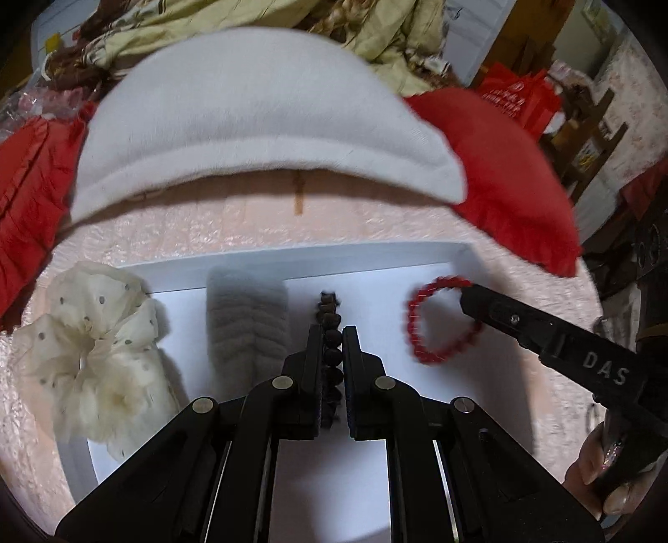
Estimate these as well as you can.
* **depth of the white pillow at (251, 113):** 15.3 centimetres
* **the shallow white tray at (292, 259) → the white pillow at (251, 113) length:** 11.2 centimetres
* **pixel (431, 406) range from camera:** 6.9 centimetres
* **the shallow white tray at (292, 259) camera distance:** 16.5 centimetres
